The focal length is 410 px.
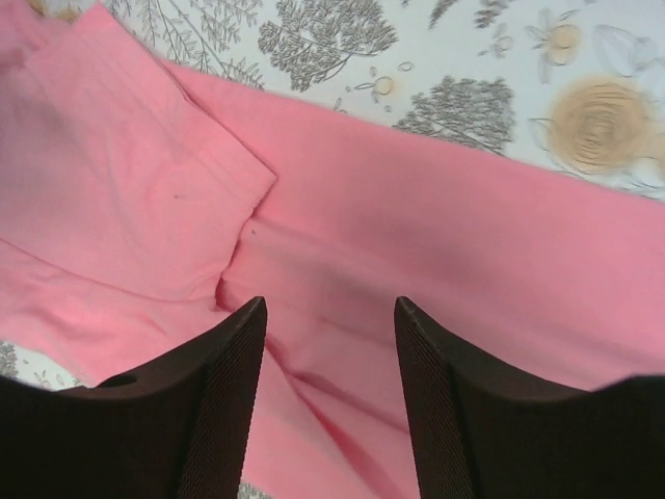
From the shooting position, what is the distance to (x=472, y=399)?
0.211ft

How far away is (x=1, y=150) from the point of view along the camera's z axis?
0.287 meters

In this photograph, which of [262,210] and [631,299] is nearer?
[631,299]

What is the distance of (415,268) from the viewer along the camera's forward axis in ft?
0.650

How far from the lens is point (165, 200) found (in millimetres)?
242

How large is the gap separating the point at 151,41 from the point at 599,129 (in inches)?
9.74

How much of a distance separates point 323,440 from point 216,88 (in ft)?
0.655

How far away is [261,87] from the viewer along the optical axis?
0.730 ft

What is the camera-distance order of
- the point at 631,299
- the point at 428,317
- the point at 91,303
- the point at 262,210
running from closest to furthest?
the point at 428,317, the point at 631,299, the point at 262,210, the point at 91,303

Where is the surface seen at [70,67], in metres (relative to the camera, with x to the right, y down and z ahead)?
(-0.171, -0.121, 0.262)

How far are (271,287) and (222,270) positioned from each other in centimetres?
3.1

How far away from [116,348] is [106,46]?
0.613 feet

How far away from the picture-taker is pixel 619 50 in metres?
0.170

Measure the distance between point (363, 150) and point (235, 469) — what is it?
6.03 inches

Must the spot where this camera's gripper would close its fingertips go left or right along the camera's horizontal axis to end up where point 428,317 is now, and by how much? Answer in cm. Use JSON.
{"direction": "right", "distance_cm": 3.0}

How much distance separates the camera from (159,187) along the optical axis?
0.243 m

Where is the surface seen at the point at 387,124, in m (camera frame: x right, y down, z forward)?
(0.027, -0.064, 0.201)

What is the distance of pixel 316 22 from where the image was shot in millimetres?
212

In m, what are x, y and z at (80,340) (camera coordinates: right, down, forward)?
(-0.161, 0.055, 0.258)

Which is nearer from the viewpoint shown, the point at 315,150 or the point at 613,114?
the point at 613,114

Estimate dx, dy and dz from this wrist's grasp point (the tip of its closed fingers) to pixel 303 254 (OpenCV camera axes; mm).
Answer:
(-14, -19, 67)

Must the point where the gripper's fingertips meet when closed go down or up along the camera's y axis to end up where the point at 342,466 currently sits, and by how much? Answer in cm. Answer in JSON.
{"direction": "down", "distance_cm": 8.8}

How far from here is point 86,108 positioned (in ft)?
0.856

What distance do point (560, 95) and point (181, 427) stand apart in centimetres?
19.4

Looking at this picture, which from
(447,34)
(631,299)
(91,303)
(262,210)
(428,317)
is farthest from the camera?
(91,303)

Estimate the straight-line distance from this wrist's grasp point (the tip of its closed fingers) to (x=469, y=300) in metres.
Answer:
0.077

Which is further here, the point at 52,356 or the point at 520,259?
the point at 52,356
